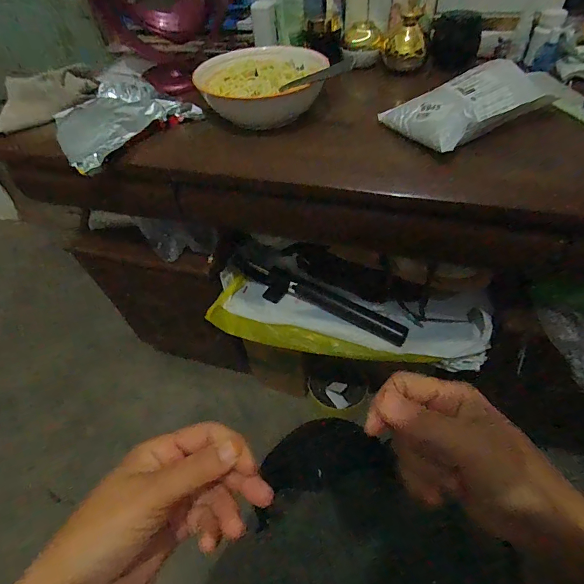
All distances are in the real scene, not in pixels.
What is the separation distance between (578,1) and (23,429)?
5.605 ft

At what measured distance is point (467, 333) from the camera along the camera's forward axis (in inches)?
24.28

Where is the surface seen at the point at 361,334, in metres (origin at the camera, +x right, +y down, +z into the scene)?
(0.122, 0.075, 0.667)

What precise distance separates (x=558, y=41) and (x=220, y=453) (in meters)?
0.707

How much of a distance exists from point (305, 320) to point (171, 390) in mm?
561

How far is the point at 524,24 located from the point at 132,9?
666 mm

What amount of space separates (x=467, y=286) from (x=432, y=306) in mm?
63

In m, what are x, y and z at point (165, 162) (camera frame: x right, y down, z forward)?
(-0.187, -0.190, 0.559)

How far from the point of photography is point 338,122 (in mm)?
537

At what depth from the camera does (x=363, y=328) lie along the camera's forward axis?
2.222 feet

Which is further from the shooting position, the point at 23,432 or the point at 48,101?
the point at 23,432

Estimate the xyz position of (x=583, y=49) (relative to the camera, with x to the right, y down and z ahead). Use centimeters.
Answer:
(43.7, -36.3, 57.0)

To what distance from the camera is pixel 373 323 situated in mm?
670

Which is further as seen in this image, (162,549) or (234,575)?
(234,575)

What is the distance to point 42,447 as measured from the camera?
1195 mm

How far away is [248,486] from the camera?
23.6 cm

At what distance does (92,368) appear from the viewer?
1.272 meters

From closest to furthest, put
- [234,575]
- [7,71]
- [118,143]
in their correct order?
[234,575]
[118,143]
[7,71]

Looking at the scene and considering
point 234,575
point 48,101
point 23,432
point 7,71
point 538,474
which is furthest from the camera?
point 23,432

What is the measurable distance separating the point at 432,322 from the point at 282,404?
45.9cm

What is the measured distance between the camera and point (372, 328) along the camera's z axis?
2.213ft

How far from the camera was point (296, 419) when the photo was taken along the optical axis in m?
0.922

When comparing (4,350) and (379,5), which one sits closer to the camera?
(379,5)
